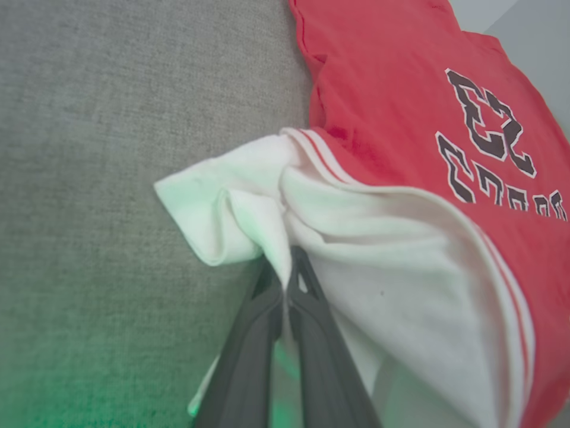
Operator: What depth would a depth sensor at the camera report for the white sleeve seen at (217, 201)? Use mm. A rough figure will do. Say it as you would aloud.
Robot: ninety-three millimetres
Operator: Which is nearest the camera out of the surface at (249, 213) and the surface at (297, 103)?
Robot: the surface at (249, 213)
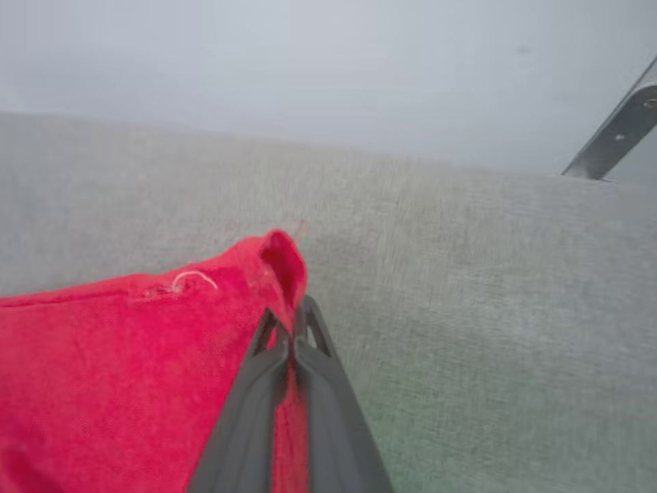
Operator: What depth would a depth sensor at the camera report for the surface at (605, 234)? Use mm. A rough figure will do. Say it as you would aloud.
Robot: one hundred seventy-nine millimetres
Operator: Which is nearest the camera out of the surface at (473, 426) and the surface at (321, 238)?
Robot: the surface at (473, 426)
